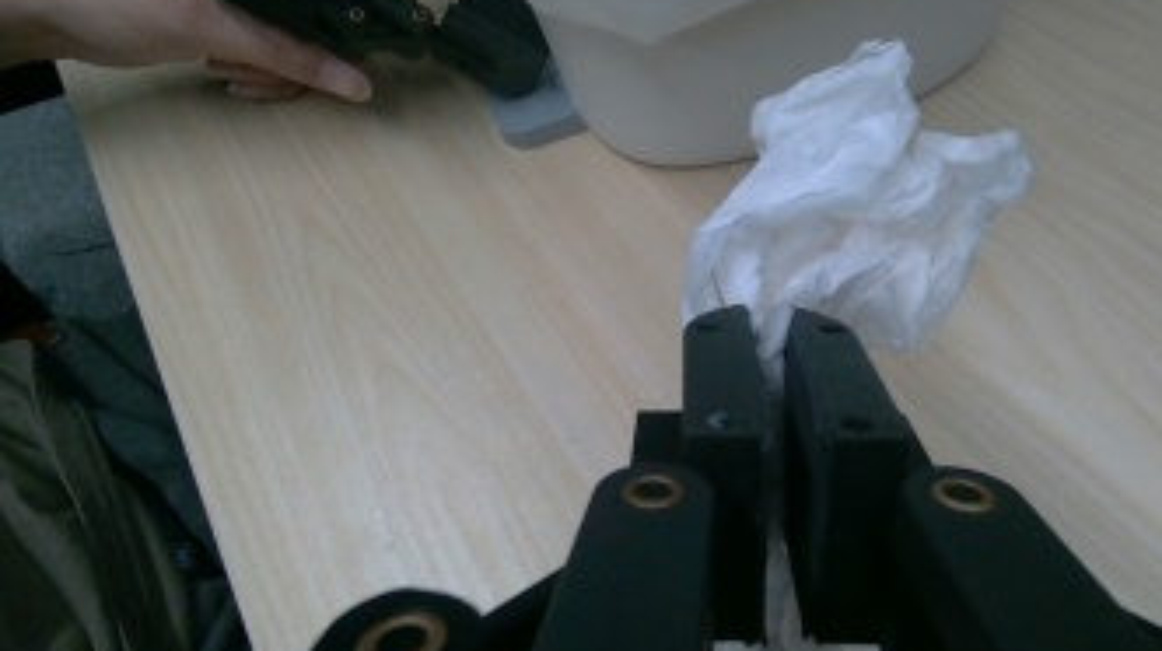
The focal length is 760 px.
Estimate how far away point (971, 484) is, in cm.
7.0
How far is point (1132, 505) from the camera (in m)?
0.21
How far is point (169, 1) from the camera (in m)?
0.27
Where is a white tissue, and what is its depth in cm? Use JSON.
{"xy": [841, 232], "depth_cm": 12.3}
